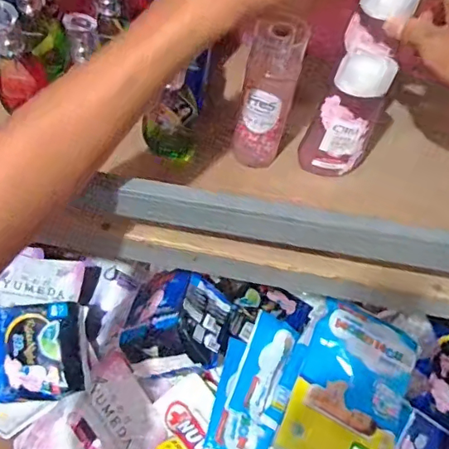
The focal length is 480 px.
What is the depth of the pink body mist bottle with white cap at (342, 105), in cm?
43.2
